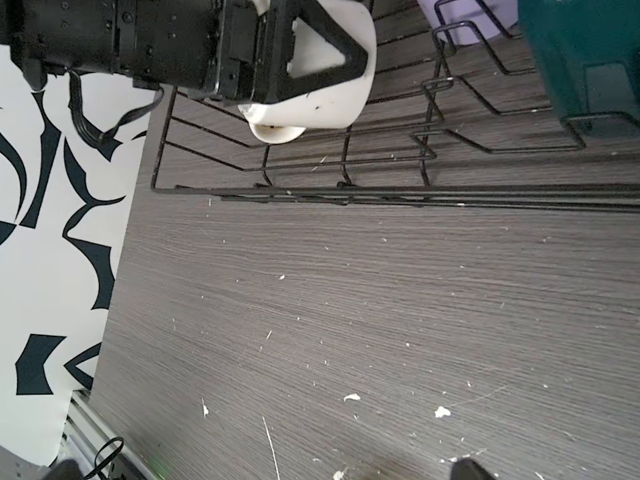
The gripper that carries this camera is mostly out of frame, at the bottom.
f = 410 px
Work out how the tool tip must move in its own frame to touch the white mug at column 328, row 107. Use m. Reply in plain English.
Travel 0.037 meters to the right, 0.040 meters up and 0.234 meters forward.
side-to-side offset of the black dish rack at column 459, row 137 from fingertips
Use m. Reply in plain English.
0.133 meters to the right, more or less.
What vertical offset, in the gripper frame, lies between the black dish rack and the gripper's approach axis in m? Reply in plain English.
Just 0.019 meters up.
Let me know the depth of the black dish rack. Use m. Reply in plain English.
Roughly 0.298 meters from the viewpoint.
